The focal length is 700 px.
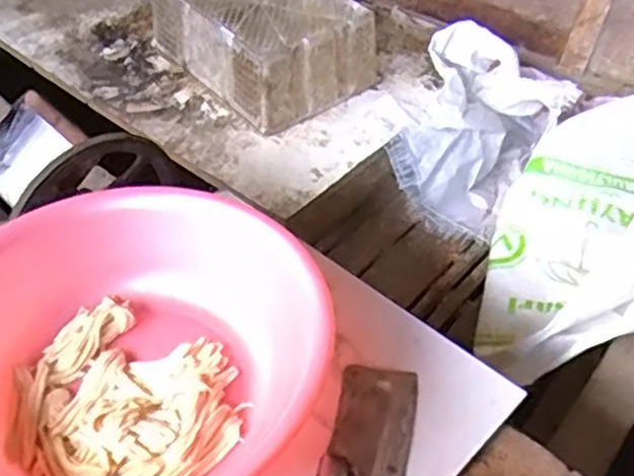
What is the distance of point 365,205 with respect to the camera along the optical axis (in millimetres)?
1533

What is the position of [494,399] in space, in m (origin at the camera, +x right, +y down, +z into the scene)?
(0.187, 0.170, 0.752)

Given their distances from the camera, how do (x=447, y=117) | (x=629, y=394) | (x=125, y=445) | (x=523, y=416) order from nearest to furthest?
(x=125, y=445) < (x=629, y=394) < (x=523, y=416) < (x=447, y=117)

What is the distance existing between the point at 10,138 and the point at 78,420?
1.666 ft

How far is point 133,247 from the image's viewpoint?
835 millimetres

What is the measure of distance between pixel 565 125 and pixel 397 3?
2.194ft

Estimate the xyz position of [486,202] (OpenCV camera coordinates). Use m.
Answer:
(0.377, -0.079, 1.575)

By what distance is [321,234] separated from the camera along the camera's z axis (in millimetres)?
1477

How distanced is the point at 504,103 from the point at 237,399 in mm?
1091

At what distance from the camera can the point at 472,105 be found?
60.13 inches

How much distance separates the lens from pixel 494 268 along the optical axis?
48.56 inches

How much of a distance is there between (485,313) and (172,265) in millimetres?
578

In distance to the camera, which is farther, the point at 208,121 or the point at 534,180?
the point at 208,121

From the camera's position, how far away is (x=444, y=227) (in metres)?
1.514

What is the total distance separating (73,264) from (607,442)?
77.2 cm

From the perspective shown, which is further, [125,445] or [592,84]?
[592,84]

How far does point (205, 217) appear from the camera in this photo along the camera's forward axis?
82.6 cm

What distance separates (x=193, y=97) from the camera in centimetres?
156.3

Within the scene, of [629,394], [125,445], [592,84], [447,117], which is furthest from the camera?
[592,84]

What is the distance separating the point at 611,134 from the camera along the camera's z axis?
144.4 cm

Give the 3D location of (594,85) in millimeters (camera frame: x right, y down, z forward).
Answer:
(666, -365, 1700)

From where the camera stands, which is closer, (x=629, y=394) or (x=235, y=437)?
(x=235, y=437)

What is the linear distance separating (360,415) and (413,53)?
46.47 inches
